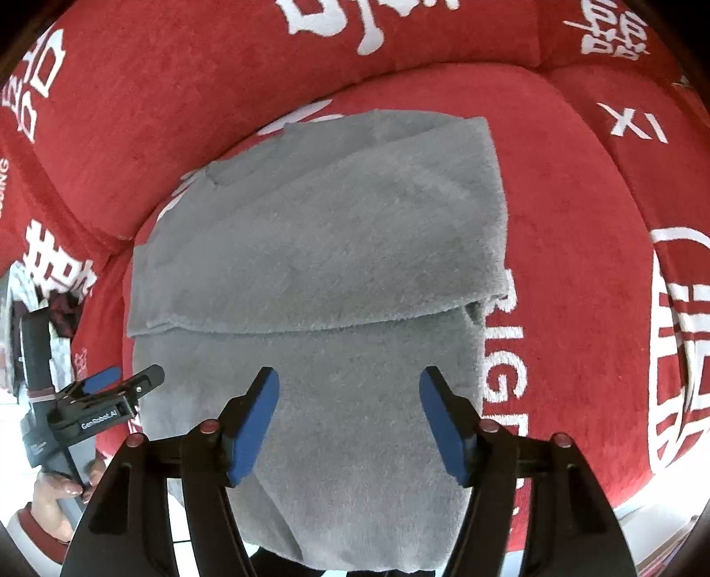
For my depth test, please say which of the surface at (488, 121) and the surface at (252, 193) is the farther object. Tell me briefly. The surface at (252, 193) is the farther one.
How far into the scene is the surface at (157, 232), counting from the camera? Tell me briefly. Around 319 mm.
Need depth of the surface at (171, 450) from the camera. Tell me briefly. 66 mm or so.
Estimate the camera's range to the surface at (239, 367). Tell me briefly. It's about 214 mm away.
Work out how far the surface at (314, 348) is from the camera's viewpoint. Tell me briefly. 193 mm.
